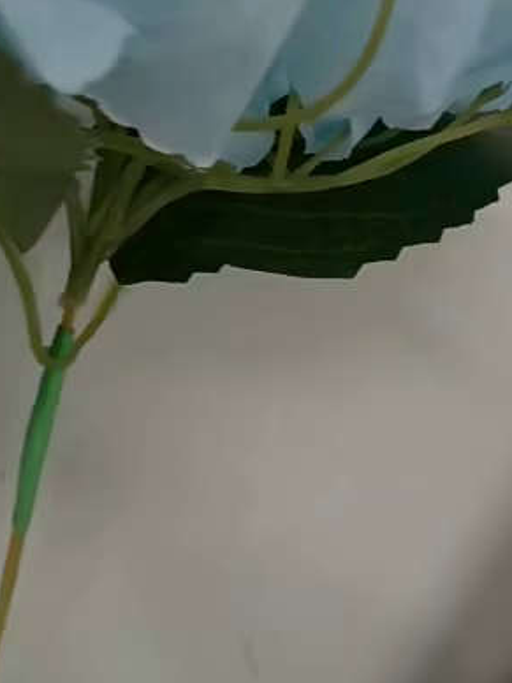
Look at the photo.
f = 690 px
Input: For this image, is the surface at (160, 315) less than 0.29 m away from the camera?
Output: Yes.
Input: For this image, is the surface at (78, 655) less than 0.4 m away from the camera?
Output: Yes.
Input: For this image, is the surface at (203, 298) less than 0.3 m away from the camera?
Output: Yes.
